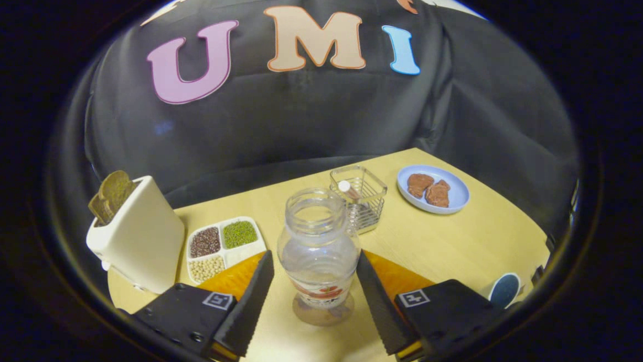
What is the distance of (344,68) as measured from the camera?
459 millimetres

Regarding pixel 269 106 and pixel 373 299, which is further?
pixel 269 106

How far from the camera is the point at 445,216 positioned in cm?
32.9

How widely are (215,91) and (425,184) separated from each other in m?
0.62

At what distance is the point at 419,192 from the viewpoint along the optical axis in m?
0.39

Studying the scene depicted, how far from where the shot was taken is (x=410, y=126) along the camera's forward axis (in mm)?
683

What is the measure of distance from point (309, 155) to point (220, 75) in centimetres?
40.3

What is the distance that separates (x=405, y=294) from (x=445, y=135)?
3.296ft

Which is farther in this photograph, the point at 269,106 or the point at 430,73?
the point at 430,73

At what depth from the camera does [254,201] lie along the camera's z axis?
1.237 feet

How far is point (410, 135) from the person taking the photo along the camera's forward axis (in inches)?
27.99

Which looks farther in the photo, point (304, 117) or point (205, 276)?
point (304, 117)

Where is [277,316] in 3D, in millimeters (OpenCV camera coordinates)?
(-59, 205, 168)

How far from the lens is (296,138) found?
0.54 meters

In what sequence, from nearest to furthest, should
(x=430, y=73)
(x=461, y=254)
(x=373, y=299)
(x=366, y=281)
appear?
(x=373, y=299), (x=366, y=281), (x=461, y=254), (x=430, y=73)

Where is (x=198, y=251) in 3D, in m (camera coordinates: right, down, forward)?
(-0.213, 0.139, 0.237)

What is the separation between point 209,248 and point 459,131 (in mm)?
1136

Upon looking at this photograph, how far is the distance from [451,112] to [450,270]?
3.064ft

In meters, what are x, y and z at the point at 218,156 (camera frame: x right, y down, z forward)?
(-0.301, -0.084, 0.466)

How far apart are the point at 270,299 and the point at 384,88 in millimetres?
737

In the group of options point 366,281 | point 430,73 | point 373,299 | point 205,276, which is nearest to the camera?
point 373,299

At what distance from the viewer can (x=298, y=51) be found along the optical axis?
38.0cm

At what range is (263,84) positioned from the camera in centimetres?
40.8
